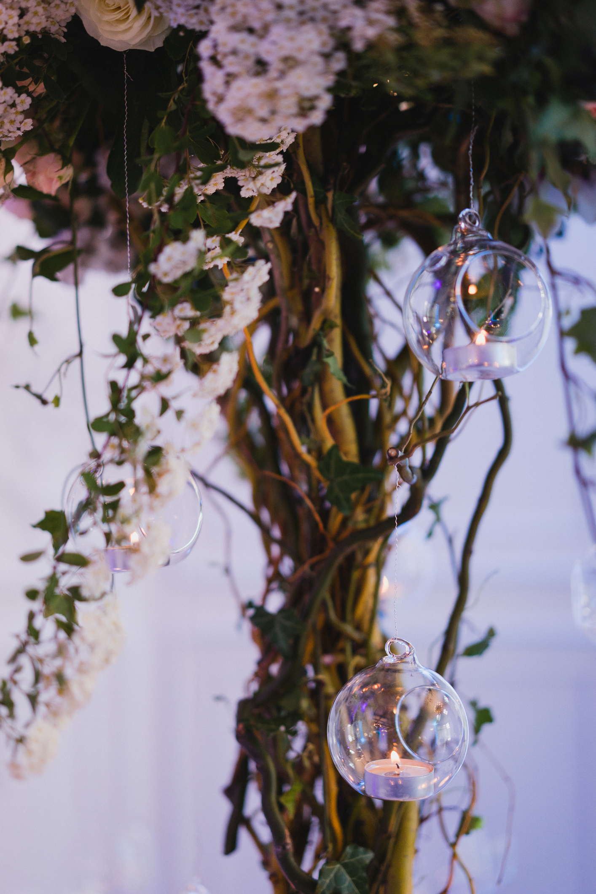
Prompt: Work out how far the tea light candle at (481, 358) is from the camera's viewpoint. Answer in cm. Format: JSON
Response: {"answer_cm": 52}

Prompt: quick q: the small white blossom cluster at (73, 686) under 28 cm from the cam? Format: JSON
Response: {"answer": false}

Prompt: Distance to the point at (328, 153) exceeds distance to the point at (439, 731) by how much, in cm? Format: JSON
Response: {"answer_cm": 10}

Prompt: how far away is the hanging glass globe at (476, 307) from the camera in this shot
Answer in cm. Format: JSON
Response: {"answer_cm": 52}

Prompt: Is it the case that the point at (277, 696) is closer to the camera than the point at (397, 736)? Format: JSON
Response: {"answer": false}

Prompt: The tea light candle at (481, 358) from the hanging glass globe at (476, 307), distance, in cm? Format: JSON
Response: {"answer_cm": 3}

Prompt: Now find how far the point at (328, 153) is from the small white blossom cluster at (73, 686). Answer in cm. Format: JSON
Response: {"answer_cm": 37}

